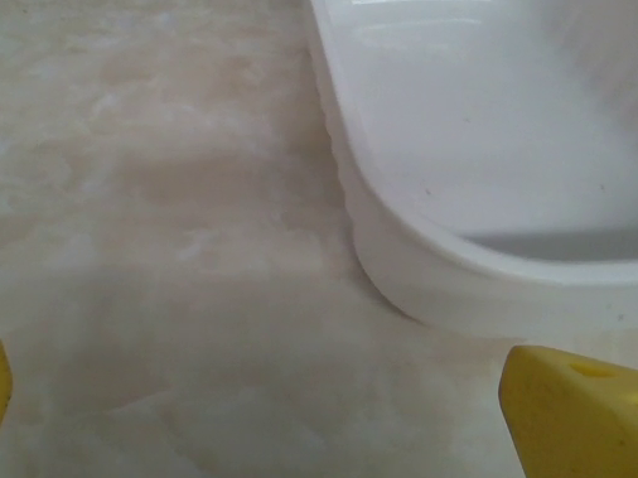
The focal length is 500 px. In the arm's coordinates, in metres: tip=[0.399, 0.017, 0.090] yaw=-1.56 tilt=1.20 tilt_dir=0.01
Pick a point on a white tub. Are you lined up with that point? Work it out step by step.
White tub: at (487, 106)
Going straight down, the gripper lands at: (252, 470)
Error right in the image: about 0.119 m
Error up in the image: about 0.164 m
Image right, in the arm's axes = (cos(yaw), sin(yaw)) = (cos(-1.56), sin(-1.56)) = (0.011, -1.000)
Image up, in the arm's axes = (-sin(yaw), cos(yaw)) = (1.000, 0.011)
Move = error right * image right + error up * image up = 0.119 * (0.011, -1.000) + 0.164 * (1.000, 0.011) = (0.165, -0.117) m
Goal = tip + move = (0.399, 0.017) + (0.165, -0.117) = (0.564, -0.100) m
Length of the move = sqrt(0.165^2 + (-0.117)^2) = 0.202 m
Lined up (within 0.02 m)? 0.202 >= 0.02, so no
